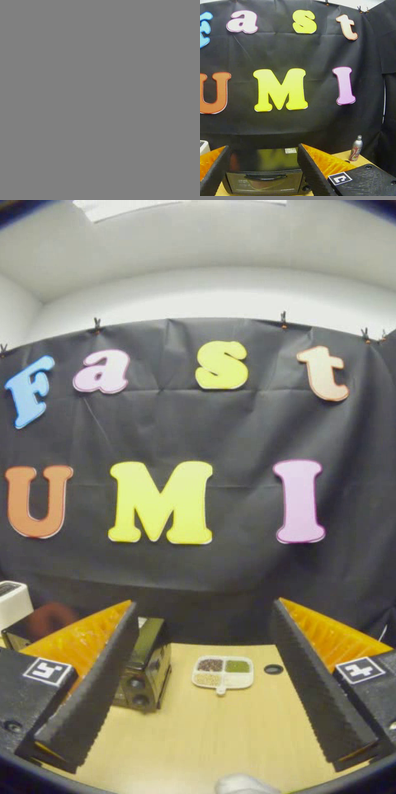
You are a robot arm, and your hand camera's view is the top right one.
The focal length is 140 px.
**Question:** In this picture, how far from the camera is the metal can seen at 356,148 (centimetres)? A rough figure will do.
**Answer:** 61 centimetres

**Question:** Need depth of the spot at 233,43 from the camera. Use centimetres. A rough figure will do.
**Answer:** 69 centimetres

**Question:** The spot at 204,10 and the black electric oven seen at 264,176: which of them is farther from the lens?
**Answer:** the spot at 204,10

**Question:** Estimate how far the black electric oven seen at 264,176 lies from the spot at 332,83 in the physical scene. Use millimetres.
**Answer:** 717 millimetres

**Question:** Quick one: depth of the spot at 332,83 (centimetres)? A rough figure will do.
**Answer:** 85 centimetres

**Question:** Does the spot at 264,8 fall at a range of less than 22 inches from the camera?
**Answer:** no

